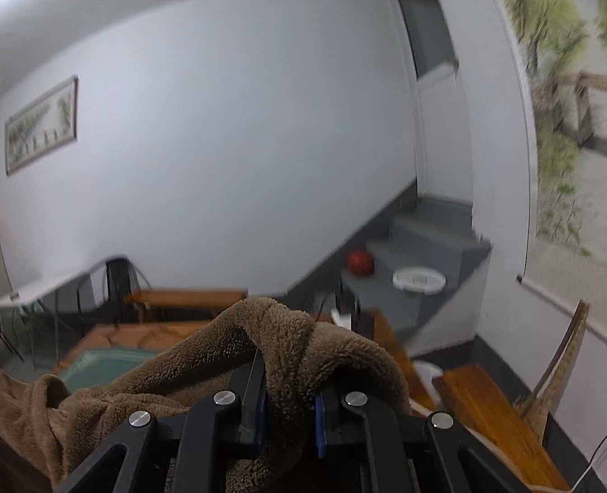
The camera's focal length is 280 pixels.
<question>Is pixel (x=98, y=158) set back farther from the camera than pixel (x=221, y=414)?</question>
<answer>Yes.</answer>
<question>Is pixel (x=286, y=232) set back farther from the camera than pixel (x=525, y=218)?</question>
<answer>Yes.</answer>
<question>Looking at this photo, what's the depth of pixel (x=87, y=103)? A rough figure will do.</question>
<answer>About 162 centimetres.</answer>
